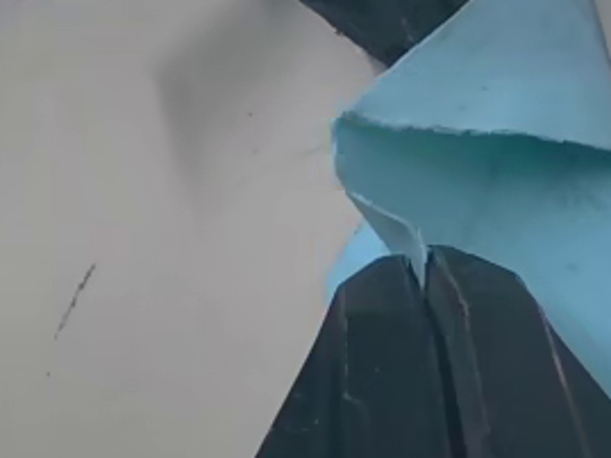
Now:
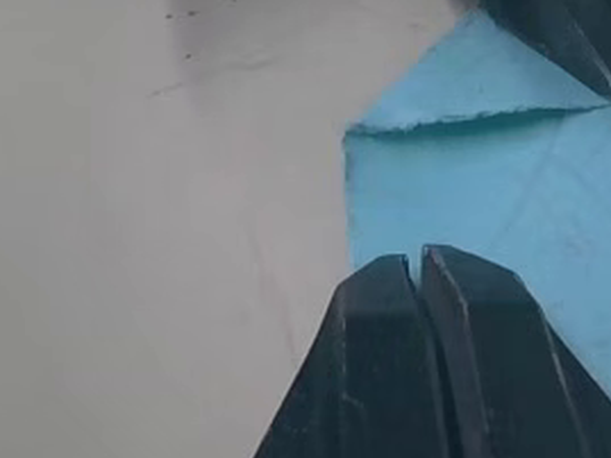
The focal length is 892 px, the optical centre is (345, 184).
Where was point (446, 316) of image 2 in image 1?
on the gripper
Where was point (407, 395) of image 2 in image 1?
on the gripper
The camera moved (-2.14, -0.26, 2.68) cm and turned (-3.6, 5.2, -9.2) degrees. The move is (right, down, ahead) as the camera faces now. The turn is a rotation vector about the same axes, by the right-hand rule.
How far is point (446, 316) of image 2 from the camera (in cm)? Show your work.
In image 1: it moves with the camera, so can't triangulate
Depth: about 7.9 cm
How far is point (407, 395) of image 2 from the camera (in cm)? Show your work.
In image 1: it moves with the camera, so can't triangulate
Depth: about 7.0 cm
